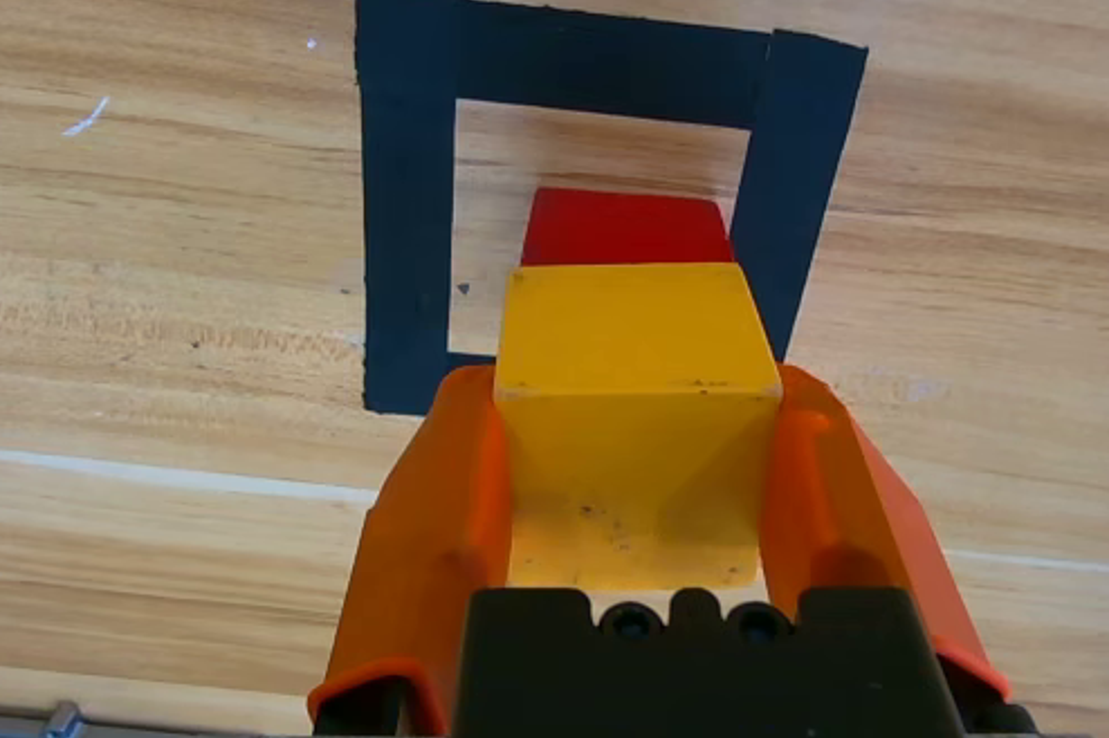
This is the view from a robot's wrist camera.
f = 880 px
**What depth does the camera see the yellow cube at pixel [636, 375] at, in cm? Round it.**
about 13cm

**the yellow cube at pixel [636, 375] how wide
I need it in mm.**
about 39mm

